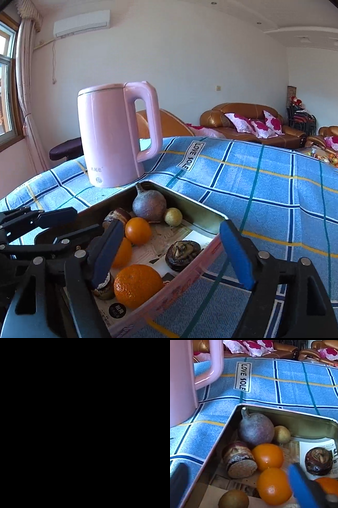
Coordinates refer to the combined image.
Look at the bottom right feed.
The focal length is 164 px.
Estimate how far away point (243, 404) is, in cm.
22.9
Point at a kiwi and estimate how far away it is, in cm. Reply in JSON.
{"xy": [234, 503], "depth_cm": 13.0}
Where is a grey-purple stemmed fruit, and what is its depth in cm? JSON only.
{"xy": [255, 429], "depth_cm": 19.6}
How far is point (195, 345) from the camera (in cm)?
216.1
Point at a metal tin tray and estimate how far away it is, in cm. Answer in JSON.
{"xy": [200, 475], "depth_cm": 12.9}
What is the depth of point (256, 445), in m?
0.197
